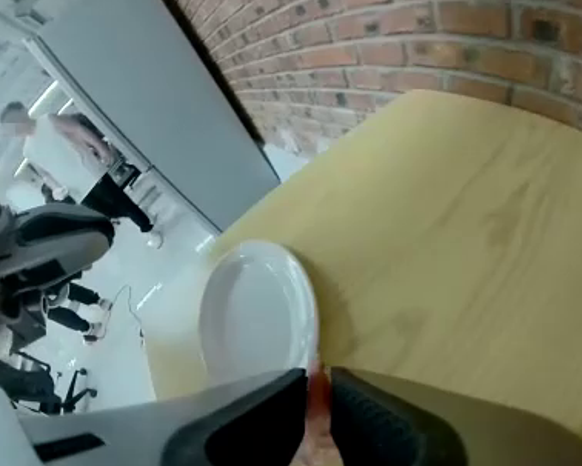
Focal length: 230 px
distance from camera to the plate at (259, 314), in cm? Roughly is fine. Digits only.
22
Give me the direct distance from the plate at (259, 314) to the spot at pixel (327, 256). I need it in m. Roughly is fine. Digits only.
0.09
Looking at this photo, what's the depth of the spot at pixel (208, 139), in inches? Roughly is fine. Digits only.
46
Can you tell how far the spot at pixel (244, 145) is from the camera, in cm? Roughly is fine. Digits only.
128
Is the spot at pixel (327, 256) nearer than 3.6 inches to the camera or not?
no
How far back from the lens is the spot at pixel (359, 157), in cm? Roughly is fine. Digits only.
30
